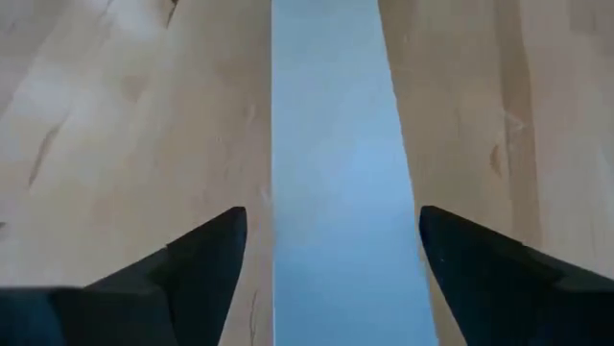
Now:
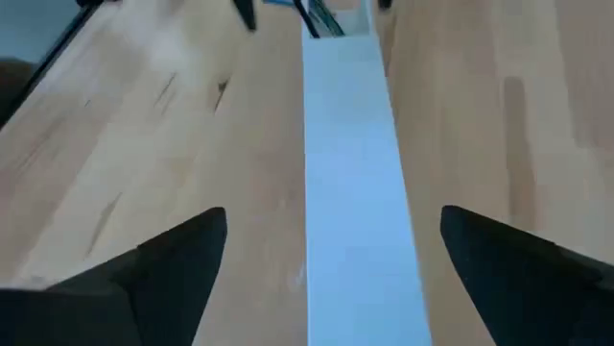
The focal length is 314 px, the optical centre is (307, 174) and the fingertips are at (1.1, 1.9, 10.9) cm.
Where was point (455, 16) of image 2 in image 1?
out of view
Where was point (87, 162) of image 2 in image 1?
[20, 90]
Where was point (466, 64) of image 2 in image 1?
out of view
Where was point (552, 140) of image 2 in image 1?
[547, 35]
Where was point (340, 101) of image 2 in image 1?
out of view
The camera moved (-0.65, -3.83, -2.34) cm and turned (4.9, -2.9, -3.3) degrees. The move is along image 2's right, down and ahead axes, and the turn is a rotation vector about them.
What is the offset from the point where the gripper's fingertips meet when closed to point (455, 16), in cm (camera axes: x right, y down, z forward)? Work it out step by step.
Same point in image 1: out of view, so can't triangulate
Depth by eye ≈ 27.9 cm
Right of the camera ≈ 13.3 cm
Down from the camera ≈ -14.2 cm
From the fingertips = (right, down, depth) - fingertips = (13.3, -14.2, 27.9) - (1.1, 1.9, 10.9) = (12.2, -16.1, 17.0) cm
Between the fingers? no
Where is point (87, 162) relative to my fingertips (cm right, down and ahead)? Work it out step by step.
Same point in image 1: (20, 90)
Lens distortion: small
Corrected for the turn = (20, 90) rotated by (-4.9, 2.9, 3.3) degrees = (57, 106)
Shift in y = 106 - 162 = -56 px
Pixels from centre = 106 - 174 = -68 px
Depth = (focal length × move down - pixels from centre × move ahead) / shift = (314 × (-3.83) - (-68) × (-2.34)) / (-56) = (-1202.62 - 159.12) / (-56) = -1361.74 / (-56) = 24.3 cm
Right of the camera ≈ -17.3 cm
Down from the camera ≈ -0.9 cm
From the fingertips = (right, down, depth) - fingertips = (-17.3, -0.9, 24.3) - (1.1, 1.9, 10.9) = (-18.4, -2.8, 13.4) cm
Between the fingers? no
